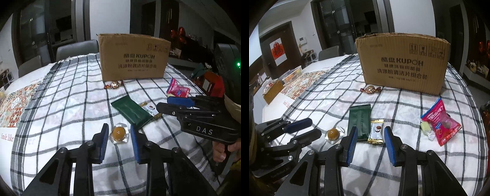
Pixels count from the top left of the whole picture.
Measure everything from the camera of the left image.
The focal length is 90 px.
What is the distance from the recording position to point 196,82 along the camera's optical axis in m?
0.421

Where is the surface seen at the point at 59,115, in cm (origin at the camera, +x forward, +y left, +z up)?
(19.8, 15.1, -3.2)

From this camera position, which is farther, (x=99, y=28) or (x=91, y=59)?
(x=99, y=28)

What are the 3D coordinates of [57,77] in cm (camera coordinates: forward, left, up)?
(34.8, 28.8, 11.4)

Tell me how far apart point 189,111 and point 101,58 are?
0.244 m

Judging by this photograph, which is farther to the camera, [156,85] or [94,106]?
[156,85]

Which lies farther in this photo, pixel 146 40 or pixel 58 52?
pixel 58 52

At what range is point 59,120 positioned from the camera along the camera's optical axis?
0.616ft

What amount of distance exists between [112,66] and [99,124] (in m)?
0.172

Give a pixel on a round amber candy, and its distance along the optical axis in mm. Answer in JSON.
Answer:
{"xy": [119, 133], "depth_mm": 158}

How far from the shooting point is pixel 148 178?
0.147 ft

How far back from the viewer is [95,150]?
72mm

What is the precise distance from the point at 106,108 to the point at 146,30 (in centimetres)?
334.2

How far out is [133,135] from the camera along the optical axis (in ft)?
0.324

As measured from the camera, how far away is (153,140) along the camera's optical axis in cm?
15.9

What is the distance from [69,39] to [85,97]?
3603mm

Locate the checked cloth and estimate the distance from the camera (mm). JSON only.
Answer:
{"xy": [72, 105], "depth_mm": 223}

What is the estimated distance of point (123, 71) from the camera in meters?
0.281

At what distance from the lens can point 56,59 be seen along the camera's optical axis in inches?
22.48
